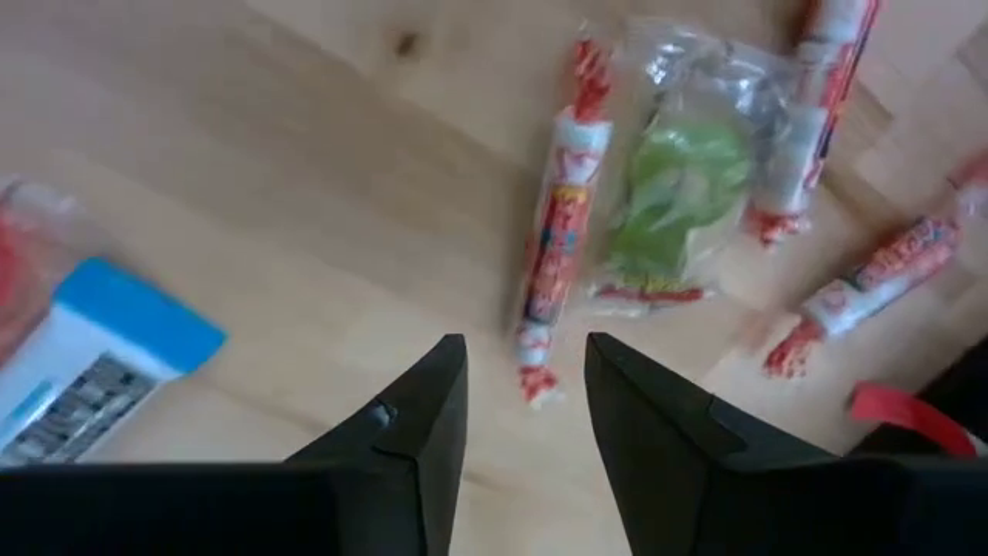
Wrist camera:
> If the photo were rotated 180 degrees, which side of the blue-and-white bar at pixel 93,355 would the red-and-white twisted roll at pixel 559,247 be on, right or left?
left
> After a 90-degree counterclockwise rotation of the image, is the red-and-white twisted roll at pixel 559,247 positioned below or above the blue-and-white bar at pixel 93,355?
above
